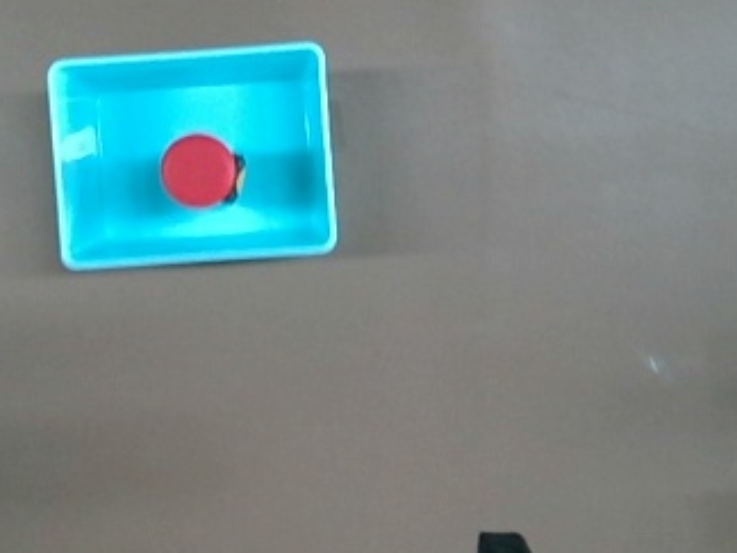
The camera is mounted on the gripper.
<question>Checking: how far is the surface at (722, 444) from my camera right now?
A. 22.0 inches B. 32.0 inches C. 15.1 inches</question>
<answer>A</answer>
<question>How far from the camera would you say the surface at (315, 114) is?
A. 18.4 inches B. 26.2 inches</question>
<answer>A</answer>
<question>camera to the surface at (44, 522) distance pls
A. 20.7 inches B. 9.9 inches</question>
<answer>A</answer>
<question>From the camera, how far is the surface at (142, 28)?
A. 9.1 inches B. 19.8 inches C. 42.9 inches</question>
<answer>B</answer>
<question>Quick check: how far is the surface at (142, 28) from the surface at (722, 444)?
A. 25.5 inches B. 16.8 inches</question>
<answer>B</answer>
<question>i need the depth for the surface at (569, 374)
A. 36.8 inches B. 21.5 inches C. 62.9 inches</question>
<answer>B</answer>
